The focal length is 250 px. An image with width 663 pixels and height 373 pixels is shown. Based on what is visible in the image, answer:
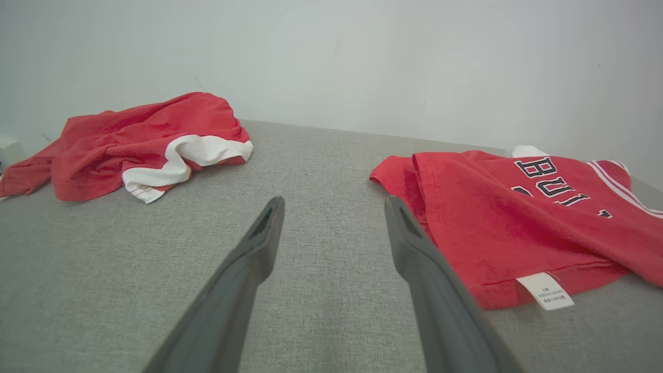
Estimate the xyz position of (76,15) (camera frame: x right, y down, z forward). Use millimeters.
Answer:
(-525, -340, 492)

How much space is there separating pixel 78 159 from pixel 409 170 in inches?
12.57

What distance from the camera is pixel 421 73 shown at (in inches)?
22.03

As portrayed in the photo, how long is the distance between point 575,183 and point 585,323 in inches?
8.66

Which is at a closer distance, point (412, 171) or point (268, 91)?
point (412, 171)

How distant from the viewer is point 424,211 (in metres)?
0.233

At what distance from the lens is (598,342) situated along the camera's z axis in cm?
16.6

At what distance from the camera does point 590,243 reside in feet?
0.688

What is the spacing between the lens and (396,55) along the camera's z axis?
54.1cm

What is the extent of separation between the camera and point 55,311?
5.96 inches

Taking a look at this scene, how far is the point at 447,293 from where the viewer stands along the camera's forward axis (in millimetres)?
62

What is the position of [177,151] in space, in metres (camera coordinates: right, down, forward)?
(-0.141, -0.026, 0.235)

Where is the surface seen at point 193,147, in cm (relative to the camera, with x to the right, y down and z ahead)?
(-13.0, -3.0, 24.3)

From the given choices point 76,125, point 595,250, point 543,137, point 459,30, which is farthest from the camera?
point 543,137

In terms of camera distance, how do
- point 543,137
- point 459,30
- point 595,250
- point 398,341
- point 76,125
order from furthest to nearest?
point 543,137 > point 459,30 > point 76,125 > point 595,250 > point 398,341

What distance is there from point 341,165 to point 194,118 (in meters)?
0.212

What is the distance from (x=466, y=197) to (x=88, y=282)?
12.04 inches

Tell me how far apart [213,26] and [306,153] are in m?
0.390

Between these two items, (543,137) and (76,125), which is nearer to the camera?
(76,125)

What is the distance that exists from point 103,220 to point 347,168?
243mm

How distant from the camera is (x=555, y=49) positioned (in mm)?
536

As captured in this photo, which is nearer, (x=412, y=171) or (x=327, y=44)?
(x=412, y=171)

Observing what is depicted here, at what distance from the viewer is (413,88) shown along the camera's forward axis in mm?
575
